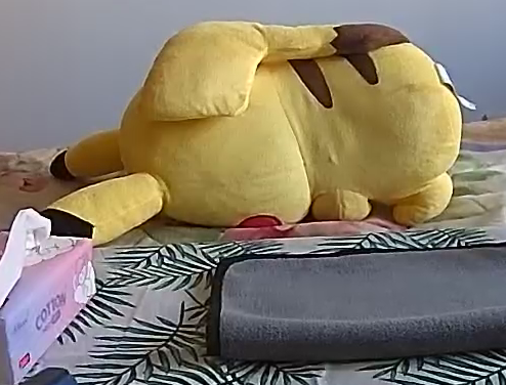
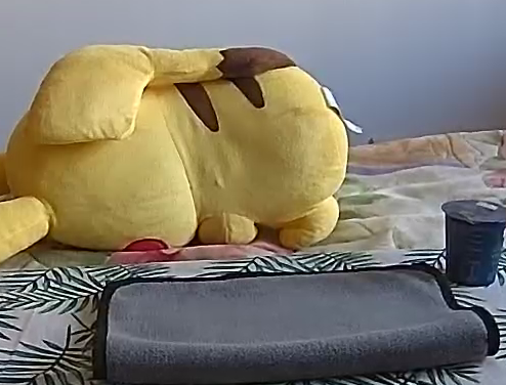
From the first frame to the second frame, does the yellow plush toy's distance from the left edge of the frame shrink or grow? Shrink
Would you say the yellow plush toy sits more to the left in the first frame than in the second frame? No
